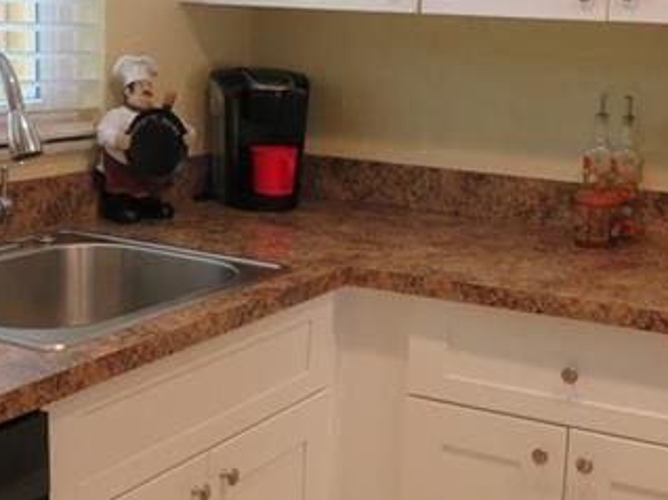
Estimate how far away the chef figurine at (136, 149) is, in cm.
228.5
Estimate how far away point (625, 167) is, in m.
2.277
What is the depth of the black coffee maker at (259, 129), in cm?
248.0
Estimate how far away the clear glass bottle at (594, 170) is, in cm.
221.7
